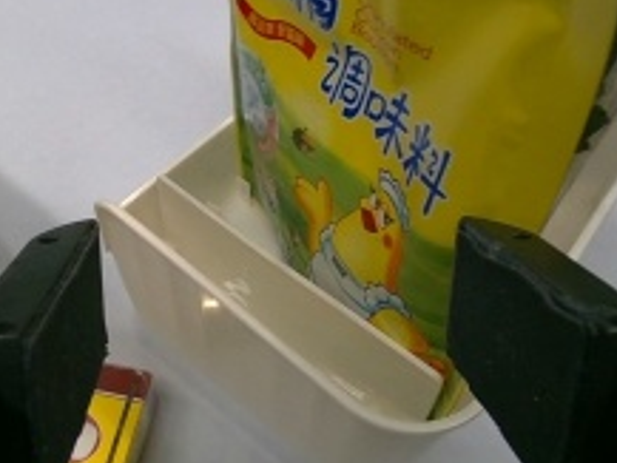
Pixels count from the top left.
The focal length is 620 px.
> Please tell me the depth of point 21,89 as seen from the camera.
around 13.6 inches
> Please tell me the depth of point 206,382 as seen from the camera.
around 9.8 inches
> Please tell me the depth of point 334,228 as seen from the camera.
around 7.8 inches
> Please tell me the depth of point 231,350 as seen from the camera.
around 7.7 inches
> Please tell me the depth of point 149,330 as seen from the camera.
around 10.2 inches
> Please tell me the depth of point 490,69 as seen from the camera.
around 4.8 inches
